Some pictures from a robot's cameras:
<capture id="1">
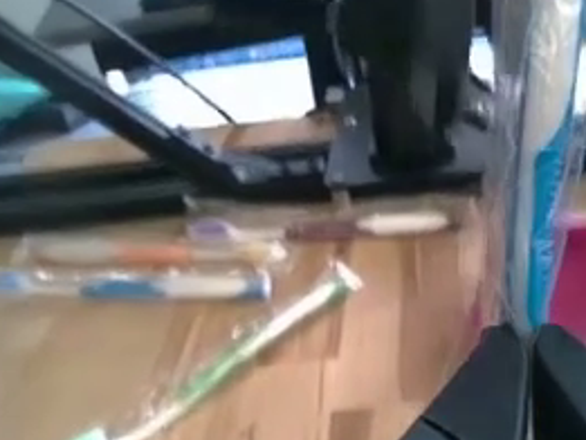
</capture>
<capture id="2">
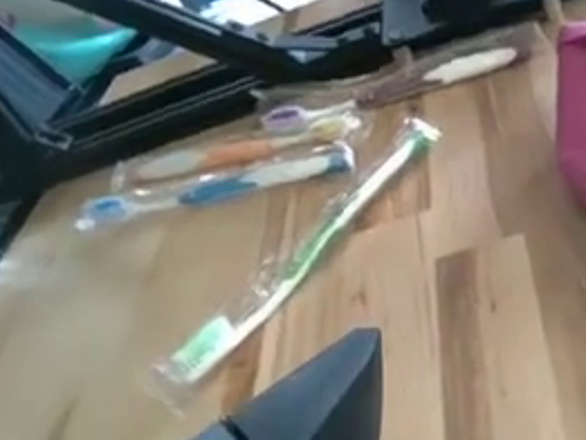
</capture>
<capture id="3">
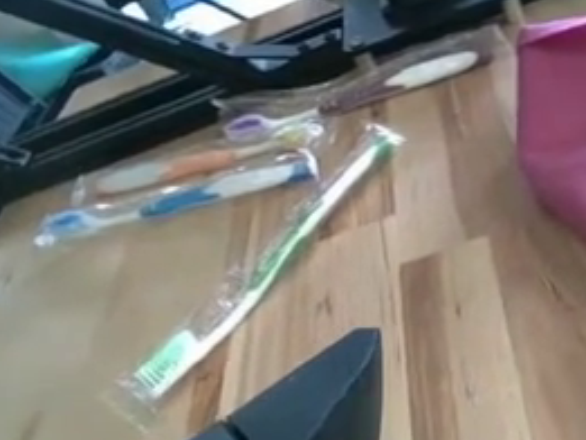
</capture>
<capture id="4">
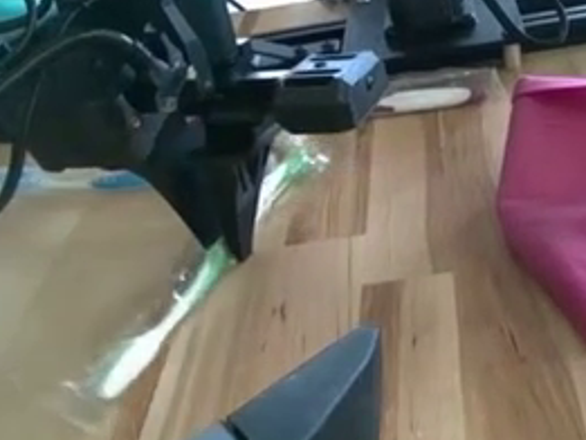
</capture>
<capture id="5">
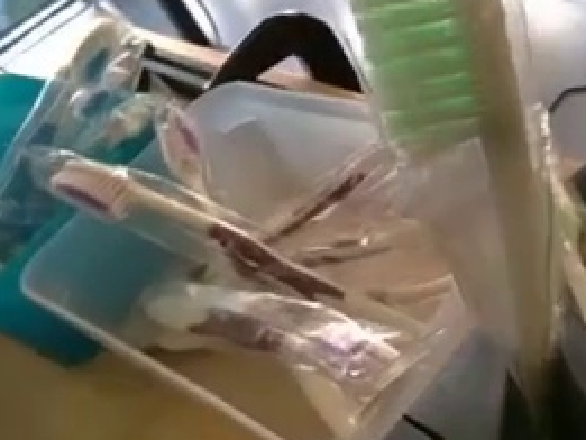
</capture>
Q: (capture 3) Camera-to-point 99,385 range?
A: 0.383 metres
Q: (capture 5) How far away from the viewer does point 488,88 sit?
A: 0.080 metres
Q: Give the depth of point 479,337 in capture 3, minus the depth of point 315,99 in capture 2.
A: -0.214 metres
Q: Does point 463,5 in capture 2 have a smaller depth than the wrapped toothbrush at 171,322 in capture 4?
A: no
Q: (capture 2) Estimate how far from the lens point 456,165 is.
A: 0.387 metres
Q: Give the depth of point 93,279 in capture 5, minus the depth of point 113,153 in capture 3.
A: -0.256 metres
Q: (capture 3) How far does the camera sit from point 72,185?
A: 0.585 metres
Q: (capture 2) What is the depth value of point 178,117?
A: 0.568 metres
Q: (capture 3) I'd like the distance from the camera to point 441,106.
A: 0.428 metres
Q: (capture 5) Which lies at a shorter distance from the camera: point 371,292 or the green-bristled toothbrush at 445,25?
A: the green-bristled toothbrush at 445,25
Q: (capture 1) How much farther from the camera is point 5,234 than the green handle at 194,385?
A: 0.205 metres
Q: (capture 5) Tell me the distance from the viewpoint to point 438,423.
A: 0.071 metres
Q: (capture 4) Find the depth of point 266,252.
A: 0.389 metres
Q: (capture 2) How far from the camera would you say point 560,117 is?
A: 0.335 metres
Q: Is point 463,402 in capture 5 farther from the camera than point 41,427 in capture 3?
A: no
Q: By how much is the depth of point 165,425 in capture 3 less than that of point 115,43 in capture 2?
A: 3.128 metres
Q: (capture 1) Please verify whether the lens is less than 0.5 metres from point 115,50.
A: no
